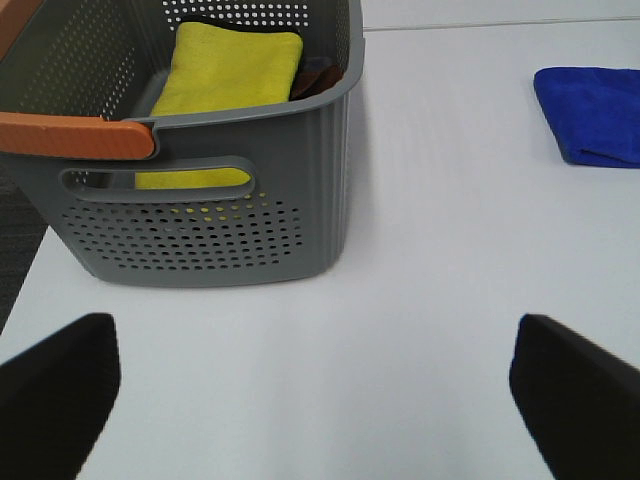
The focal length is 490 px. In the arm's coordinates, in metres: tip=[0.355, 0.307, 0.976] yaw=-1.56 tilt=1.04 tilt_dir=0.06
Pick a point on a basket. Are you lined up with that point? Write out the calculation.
Basket: at (85, 64)
Going straight down, the gripper lands: below the image
Offset right in the image ≈ -0.200 m
Offset up in the image ≈ 0.308 m
Image right, in the arm's axes = (cos(yaw), sin(yaw)) = (cos(-1.56), sin(-1.56)) = (0.011, -1.000)
Image up, in the arm's axes = (-sin(yaw), cos(yaw)) = (1.000, 0.011)
Move = offset right * image right + offset up * image up = -0.200 * (0.011, -1.000) + 0.308 * (1.000, 0.011) = (0.306, 0.203) m
Target = tip + move = (0.355, 0.307) + (0.306, 0.203) = (0.661, 0.510) m
Distance to move = sqrt(0.306^2 + 0.203^2) = 0.367 m
Lined up (within 0.02 m)? 0.367 >= 0.02, so no
